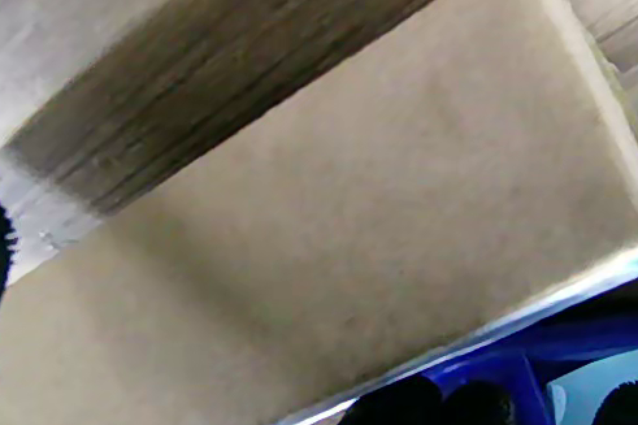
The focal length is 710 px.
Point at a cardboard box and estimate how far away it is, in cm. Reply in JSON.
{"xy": [438, 198], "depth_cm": 10.2}
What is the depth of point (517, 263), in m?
0.10
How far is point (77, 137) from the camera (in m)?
0.13
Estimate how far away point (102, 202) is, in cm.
15.3
